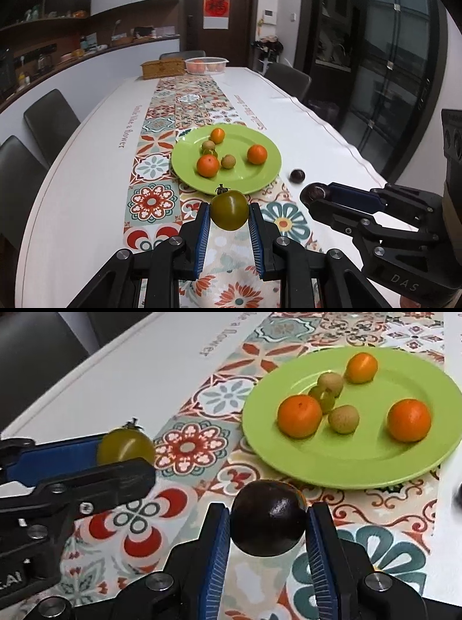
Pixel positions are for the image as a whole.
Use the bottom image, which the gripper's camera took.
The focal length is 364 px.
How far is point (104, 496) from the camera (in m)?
0.121
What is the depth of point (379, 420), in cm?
33.9
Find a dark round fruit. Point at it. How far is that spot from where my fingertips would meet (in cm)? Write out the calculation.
Where the fingertips would meet: at (271, 515), depth ≈ 12.9 cm
Dark round fruit: at (269, 518), depth ≈ 11.7 cm
Forward = object depth − fingertip depth = 11.7 − 12.9 = -1.2 cm
Right of the fingertips ≈ -0.1 cm
Down from the fingertips ≈ -0.2 cm
Distance = √(forward² + right² + down²) = √((-1.2)² + (-0.1)² + (-0.2)²) = 1.2 cm
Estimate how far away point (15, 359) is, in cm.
78.1
